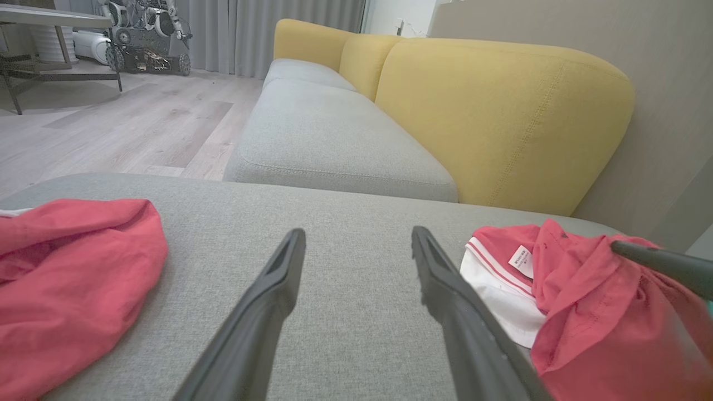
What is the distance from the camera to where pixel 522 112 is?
58.3 centimetres

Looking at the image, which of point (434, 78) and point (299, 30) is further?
point (299, 30)

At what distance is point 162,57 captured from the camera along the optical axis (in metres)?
2.488

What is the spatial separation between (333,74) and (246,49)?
1705 mm

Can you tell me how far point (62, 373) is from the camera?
0.466ft

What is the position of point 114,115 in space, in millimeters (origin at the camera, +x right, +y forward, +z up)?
(-1348, 1458, 545)

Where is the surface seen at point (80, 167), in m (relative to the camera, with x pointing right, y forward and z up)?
(-1.036, 0.974, 0.170)

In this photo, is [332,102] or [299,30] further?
[299,30]

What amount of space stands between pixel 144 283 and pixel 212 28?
12.097 feet

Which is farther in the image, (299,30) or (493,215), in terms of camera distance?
(299,30)

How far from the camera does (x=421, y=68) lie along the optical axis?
102.6 cm

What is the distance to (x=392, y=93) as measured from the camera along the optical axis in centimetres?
127.8

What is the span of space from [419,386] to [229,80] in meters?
3.347

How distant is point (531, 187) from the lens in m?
0.644

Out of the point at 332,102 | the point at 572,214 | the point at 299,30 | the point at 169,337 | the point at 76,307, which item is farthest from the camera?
the point at 299,30

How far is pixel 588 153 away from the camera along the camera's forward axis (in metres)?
0.616

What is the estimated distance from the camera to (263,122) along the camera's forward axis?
72.2 cm

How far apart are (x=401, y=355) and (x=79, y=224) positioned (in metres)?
0.253

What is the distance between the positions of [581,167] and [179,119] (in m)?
1.921

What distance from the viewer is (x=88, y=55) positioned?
238.0 centimetres

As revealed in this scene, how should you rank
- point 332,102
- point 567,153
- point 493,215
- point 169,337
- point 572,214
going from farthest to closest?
1. point 332,102
2. point 572,214
3. point 567,153
4. point 493,215
5. point 169,337

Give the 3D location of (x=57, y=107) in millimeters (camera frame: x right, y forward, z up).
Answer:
(-1650, 1400, 582)

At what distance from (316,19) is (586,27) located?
306.7 centimetres
